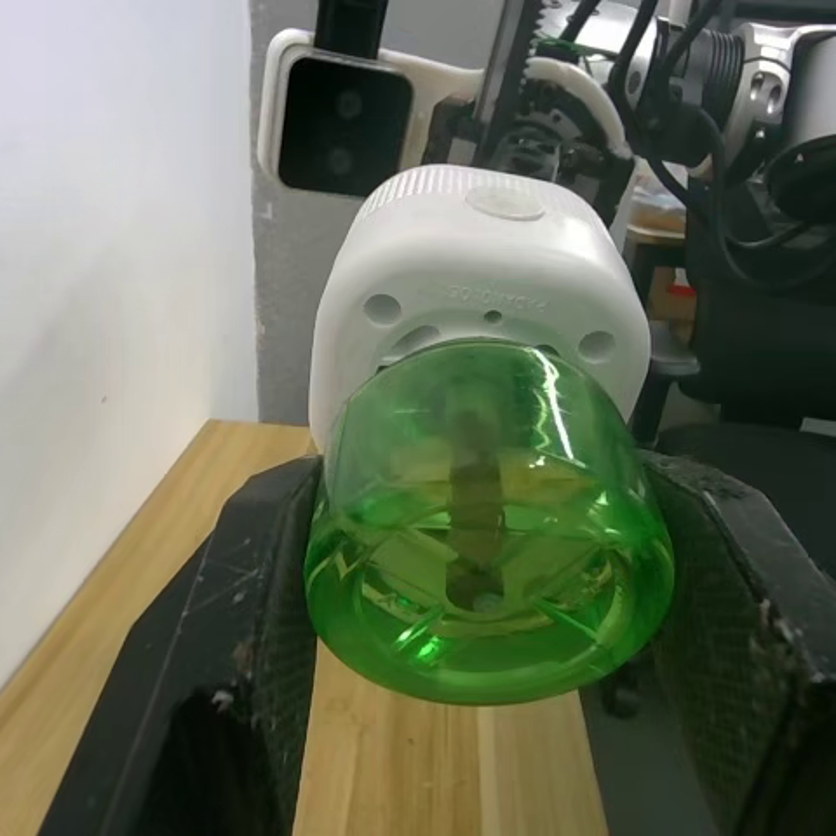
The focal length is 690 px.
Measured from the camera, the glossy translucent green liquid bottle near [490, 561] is eight centimetres away.
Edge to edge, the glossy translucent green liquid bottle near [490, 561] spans four centimetres.
